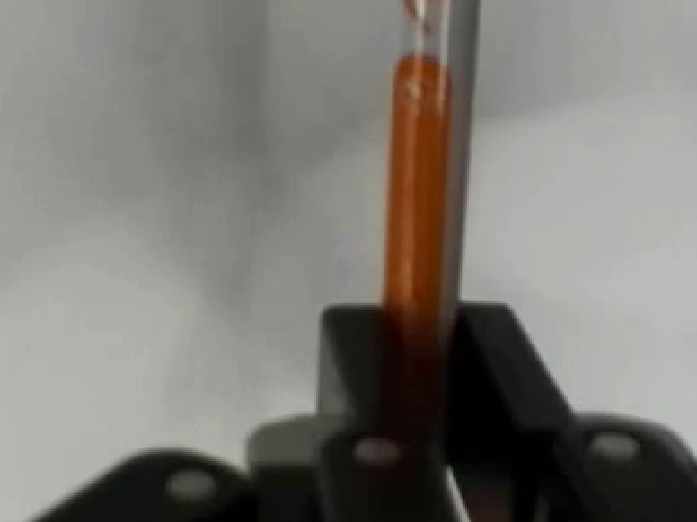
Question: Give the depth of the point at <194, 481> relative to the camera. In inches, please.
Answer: Around 4.7 in.

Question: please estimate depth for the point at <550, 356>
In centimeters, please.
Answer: Estimated at 27.0 cm.

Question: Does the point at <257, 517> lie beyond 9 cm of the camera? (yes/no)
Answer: Yes.

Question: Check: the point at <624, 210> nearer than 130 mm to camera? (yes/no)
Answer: No.

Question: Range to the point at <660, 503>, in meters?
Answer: Looks like 0.123 m.

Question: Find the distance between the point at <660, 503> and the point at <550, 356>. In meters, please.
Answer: Estimated: 0.147 m.

